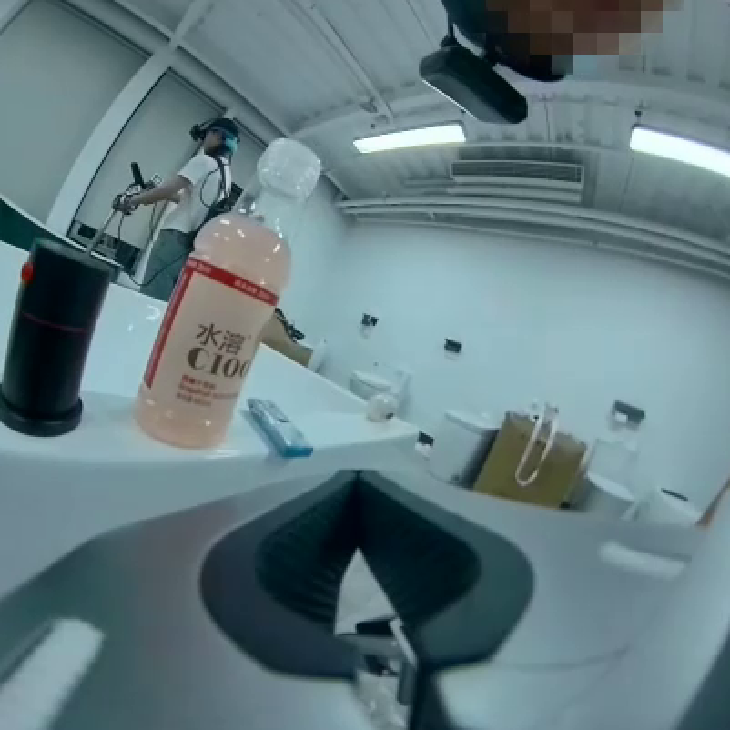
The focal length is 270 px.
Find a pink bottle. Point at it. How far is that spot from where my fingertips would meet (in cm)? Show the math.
Where the fingertips would meet: pixel (365, 458), depth ≈ 11.0 cm
Pink bottle: pixel (235, 275), depth ≈ 13.5 cm
Forward = object depth − fingertip depth = 13.5 − 11.0 = 2.5 cm
Right of the fingertips ≈ -6.6 cm
Down from the fingertips ≈ -8.3 cm
Distance = √(forward² + right² + down²) = √(2.5² + (-6.6)² + (-8.3)²) = 10.9 cm
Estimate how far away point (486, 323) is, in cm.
252.4
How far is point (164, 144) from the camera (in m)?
2.15
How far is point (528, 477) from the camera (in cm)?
134.7
